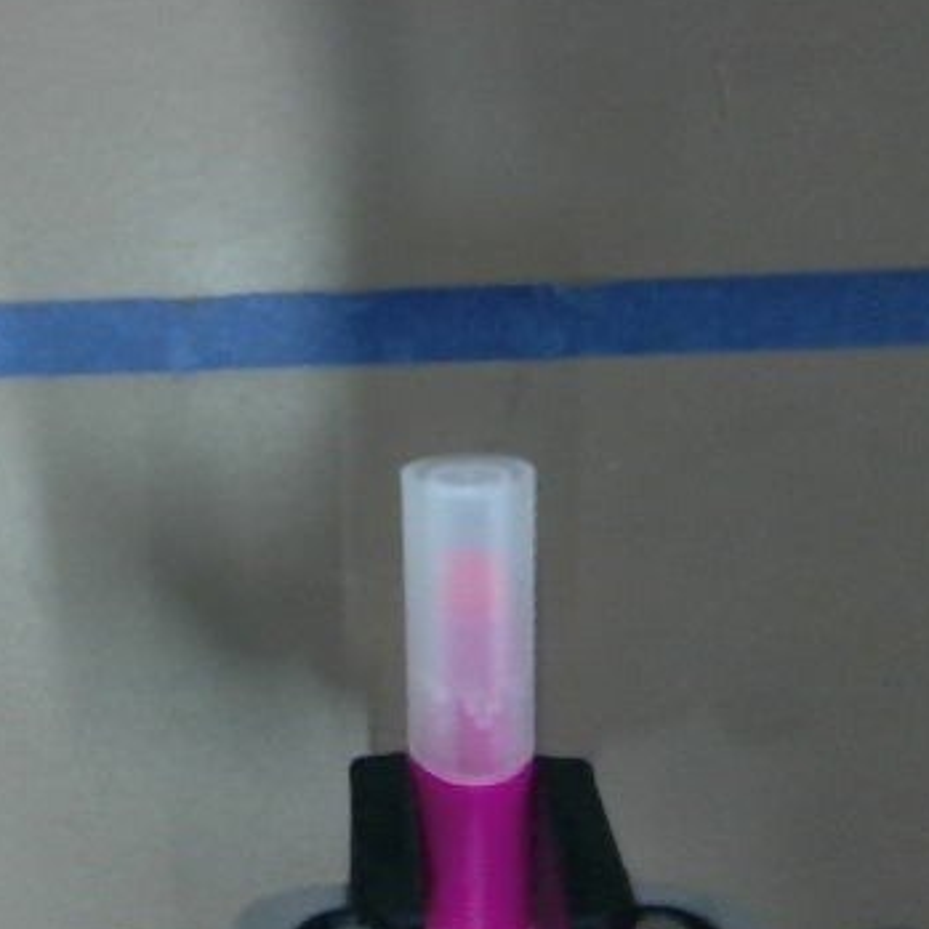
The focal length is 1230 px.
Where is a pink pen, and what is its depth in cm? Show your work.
Location: (464, 501)
Edge pixels: (411, 741), (533, 741)
Size in pixels = 533 - 411 = 122 px
Physical size ≈ 1.4 cm
Distance from the camera = focal length · physical size / size in pixels = 1230 · 1.4 / 122 = 14.1 cm
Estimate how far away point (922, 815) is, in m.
0.17
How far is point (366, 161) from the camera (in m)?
0.16
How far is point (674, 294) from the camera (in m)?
0.16
